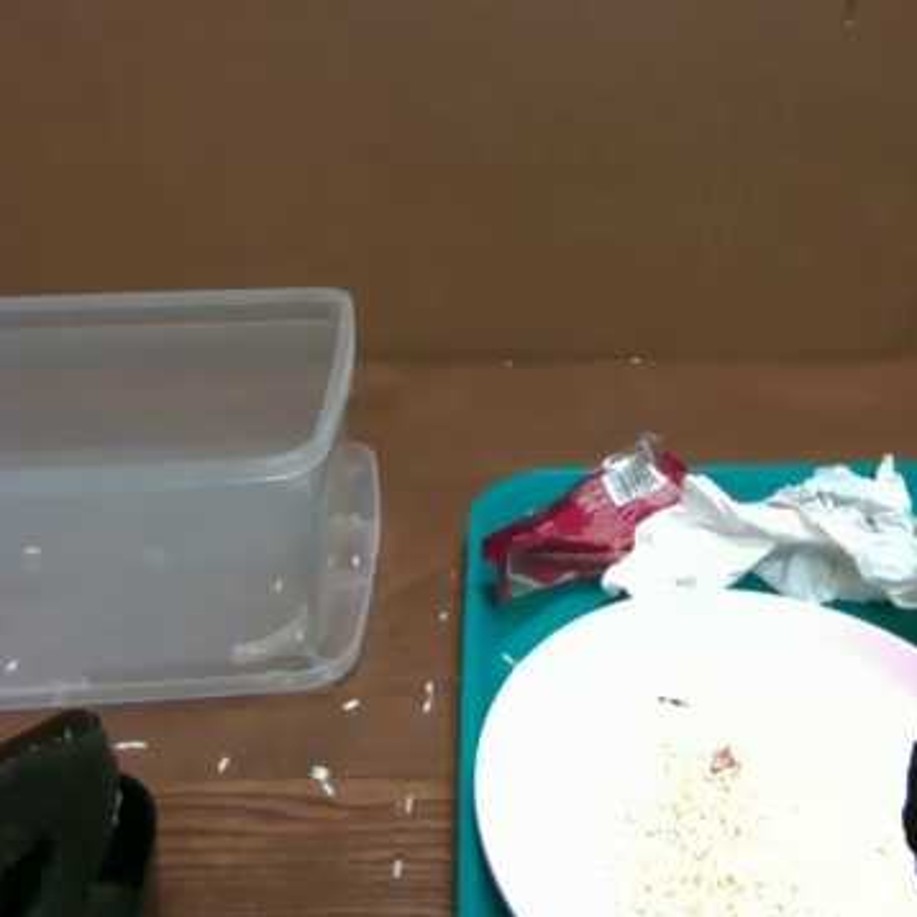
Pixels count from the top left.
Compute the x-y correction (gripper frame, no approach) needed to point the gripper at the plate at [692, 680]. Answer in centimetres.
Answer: To line the gripper up with the plate at [692, 680] in its own frame, it should move 6.9 cm right and 14.5 cm down.
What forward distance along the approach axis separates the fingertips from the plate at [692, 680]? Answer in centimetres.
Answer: The plate at [692, 680]: 18.1 cm.
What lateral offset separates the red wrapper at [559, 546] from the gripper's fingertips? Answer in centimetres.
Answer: My estimate is 1.9 cm right.
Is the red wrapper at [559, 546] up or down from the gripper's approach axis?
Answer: You'd move down.
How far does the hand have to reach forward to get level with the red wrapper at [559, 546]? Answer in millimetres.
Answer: Roughly 242 mm ahead of the tips.
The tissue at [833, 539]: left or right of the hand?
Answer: From what I can see, right.
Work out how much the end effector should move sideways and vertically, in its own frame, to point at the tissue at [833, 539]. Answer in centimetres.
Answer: Move the gripper 13.4 cm right and 11.1 cm down.
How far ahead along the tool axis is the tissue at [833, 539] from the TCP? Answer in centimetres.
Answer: Looks like 23.0 cm.
